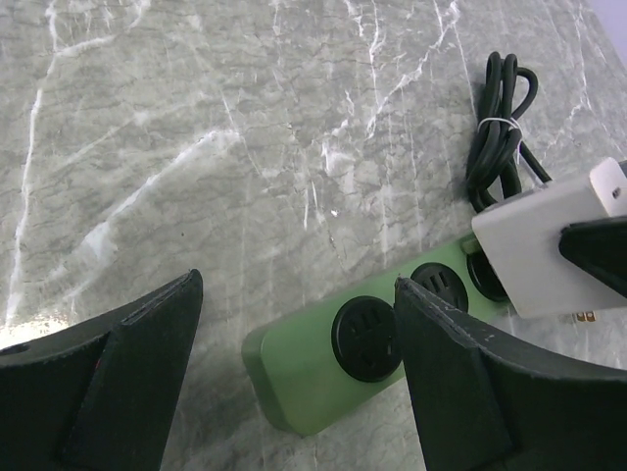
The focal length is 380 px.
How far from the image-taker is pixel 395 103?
0.919 ft

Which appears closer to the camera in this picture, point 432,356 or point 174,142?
point 432,356

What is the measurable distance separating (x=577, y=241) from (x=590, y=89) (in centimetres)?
44.4

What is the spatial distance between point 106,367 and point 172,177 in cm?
12.0

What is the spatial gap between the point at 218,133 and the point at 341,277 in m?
0.101

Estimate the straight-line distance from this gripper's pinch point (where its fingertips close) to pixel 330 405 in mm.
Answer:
52

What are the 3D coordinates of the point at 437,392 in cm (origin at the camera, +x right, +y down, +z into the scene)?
(3.3, 4.0, 10.0)

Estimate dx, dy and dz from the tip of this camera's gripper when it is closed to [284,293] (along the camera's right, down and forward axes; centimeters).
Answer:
(-0.8, 1.0, 4.3)

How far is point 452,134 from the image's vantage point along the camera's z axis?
0.986 feet

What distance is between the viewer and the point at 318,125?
9.39 inches

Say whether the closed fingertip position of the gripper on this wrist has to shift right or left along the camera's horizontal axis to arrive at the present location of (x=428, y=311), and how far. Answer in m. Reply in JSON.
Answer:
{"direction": "right", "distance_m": 0.039}

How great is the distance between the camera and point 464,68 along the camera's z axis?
1.124 feet

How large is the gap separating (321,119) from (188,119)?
0.274ft

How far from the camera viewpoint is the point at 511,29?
1.361 feet

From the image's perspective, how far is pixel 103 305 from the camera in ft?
0.505

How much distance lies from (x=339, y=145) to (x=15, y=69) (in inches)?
6.53

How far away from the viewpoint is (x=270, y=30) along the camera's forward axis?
0.804ft

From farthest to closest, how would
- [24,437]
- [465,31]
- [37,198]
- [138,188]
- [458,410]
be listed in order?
[465,31] > [138,188] > [37,198] > [458,410] > [24,437]

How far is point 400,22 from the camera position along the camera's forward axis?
0.318 metres

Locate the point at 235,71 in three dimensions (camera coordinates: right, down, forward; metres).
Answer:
(-0.045, -0.097, 0.222)

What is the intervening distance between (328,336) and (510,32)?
419mm

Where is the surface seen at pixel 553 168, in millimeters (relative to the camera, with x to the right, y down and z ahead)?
(228, -66, 359)

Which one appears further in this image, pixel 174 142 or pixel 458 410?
pixel 174 142

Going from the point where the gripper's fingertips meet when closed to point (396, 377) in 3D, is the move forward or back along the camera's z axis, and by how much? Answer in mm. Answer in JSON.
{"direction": "forward", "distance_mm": 22}

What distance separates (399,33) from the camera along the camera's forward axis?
31.1 cm

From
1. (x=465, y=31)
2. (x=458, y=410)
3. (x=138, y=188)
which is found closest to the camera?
(x=458, y=410)
